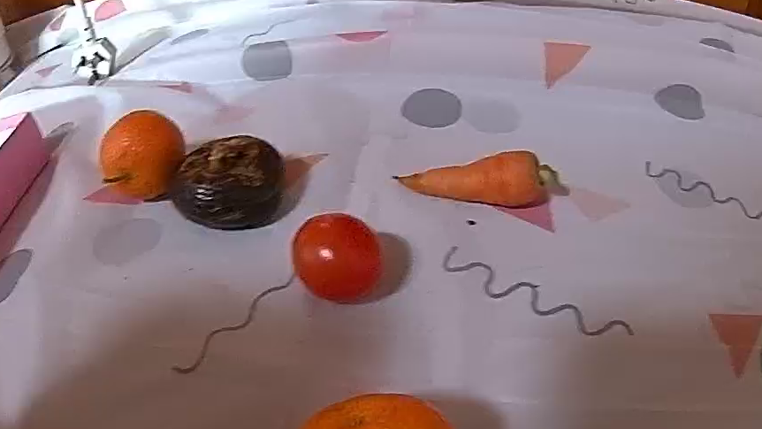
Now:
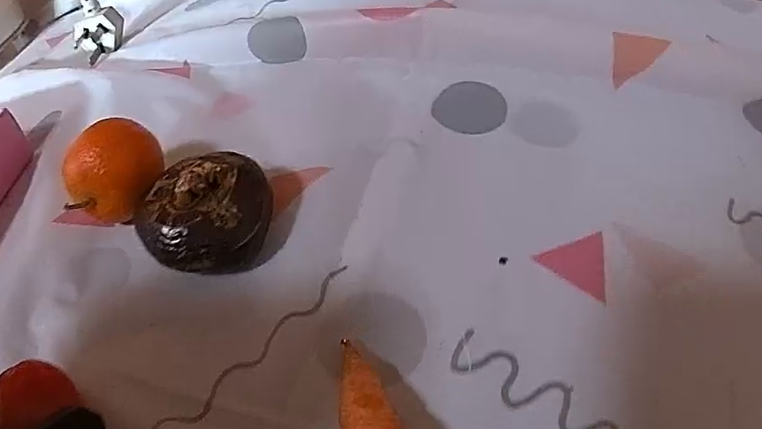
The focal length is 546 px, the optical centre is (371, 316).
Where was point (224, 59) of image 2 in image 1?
[219, 78]
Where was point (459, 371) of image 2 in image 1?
[449, 270]
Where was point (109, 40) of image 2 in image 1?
[104, 67]
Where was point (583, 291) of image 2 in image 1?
[536, 225]
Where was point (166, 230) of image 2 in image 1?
[202, 189]
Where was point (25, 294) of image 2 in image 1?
[67, 253]
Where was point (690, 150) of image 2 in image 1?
[611, 129]
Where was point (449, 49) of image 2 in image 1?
[411, 64]
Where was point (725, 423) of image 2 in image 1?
[661, 304]
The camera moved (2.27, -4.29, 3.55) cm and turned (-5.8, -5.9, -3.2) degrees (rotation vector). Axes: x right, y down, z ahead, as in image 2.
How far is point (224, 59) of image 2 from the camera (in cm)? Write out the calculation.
Match in image 1: (219, 78)
Lens distortion: too large to triangulate
Depth ≈ 24.1 cm
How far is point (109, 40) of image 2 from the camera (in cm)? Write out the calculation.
Match in image 1: (104, 67)
Lens distortion: too large to triangulate
Depth ≈ 29.3 cm
